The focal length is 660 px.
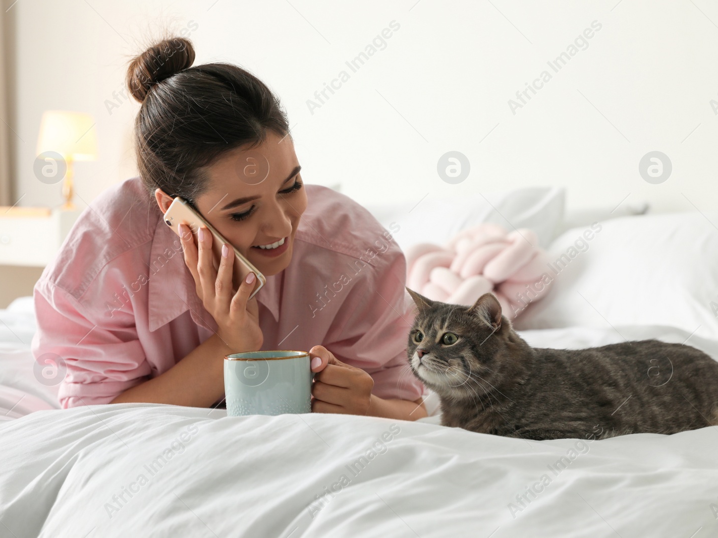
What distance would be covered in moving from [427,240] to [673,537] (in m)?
1.68

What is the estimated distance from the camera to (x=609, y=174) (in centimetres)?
218

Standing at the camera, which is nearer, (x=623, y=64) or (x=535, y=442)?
(x=535, y=442)

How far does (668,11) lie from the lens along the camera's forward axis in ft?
6.64

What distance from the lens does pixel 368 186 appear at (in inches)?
108

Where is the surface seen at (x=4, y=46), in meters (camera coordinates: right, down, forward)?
(-2.12, -1.33, 3.95)

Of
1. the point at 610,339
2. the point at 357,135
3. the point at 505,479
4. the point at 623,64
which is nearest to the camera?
the point at 505,479

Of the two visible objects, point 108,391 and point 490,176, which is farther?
point 490,176

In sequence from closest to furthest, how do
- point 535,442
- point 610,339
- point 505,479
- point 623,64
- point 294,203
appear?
point 505,479 < point 535,442 < point 294,203 < point 610,339 < point 623,64

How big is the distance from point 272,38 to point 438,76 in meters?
0.88

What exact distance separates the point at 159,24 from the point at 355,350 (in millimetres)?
2482

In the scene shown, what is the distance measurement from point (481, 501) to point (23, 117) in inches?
163

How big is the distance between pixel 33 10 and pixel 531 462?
418cm

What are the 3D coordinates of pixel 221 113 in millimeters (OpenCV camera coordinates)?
(-217, -246, 1049)

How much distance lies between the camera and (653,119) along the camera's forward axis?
2.05 meters

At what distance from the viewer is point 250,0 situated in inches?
119

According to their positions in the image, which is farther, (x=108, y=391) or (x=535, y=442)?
(x=108, y=391)

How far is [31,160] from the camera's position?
395cm

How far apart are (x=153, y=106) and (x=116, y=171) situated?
2763 mm

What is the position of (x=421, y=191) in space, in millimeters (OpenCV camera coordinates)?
(241, -302, 2582)

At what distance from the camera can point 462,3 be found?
2.45m

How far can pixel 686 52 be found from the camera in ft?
6.55

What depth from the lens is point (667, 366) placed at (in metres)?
0.95
